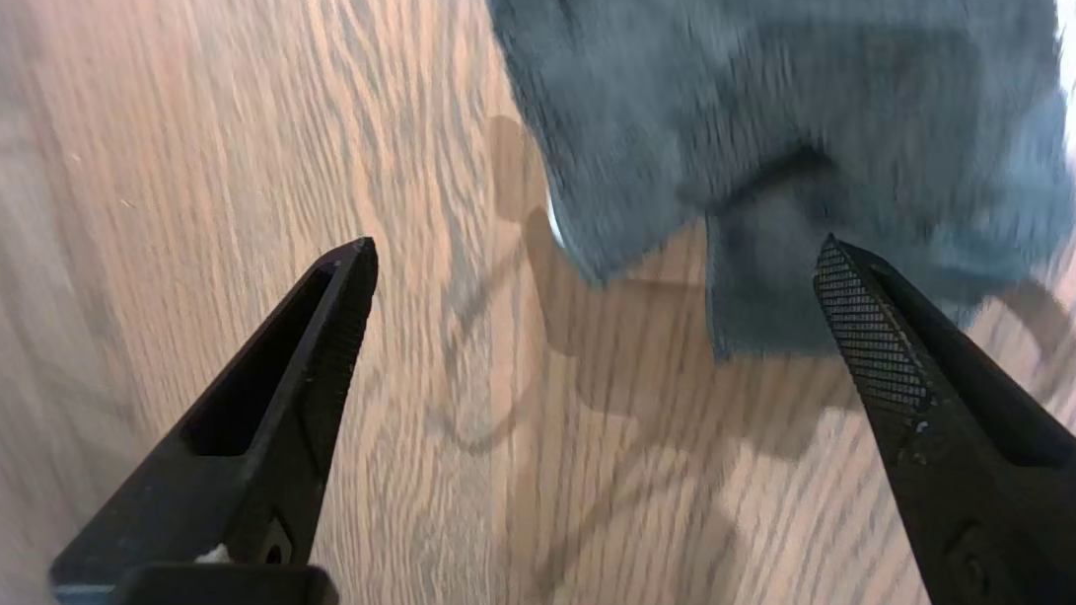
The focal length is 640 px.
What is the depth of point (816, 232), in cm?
17.4
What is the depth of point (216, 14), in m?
0.234
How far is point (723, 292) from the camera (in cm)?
20.1
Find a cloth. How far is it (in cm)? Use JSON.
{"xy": [784, 129], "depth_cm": 15.0}
